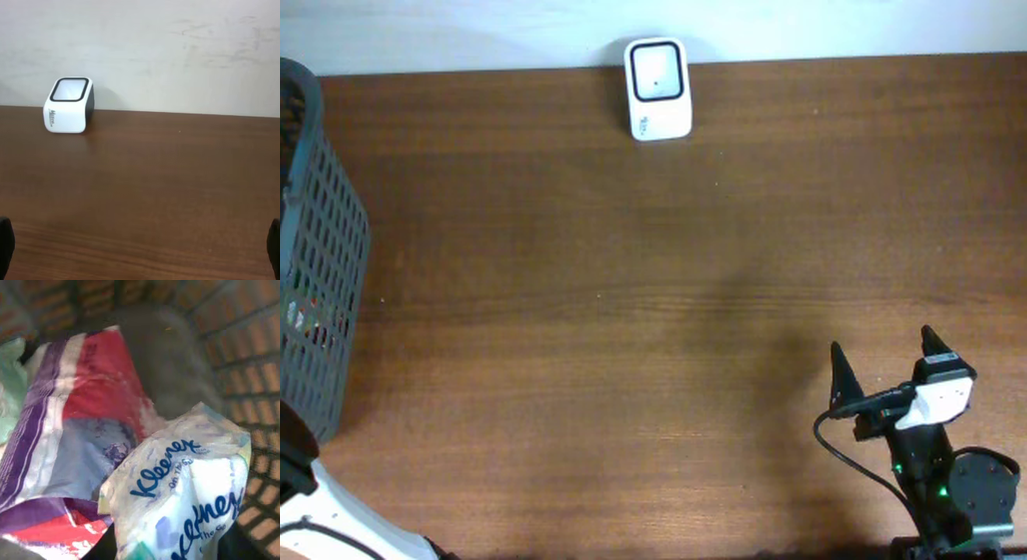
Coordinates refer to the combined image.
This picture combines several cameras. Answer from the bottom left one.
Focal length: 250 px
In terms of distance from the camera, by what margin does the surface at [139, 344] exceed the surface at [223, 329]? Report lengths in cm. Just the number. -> 4
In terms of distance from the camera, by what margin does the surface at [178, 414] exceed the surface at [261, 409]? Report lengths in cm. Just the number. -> 5
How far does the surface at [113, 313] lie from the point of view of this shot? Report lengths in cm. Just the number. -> 25
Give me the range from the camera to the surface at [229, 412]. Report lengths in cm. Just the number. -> 28
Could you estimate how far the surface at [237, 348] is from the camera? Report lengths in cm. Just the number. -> 22
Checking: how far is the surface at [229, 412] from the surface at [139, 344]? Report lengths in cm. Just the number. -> 13
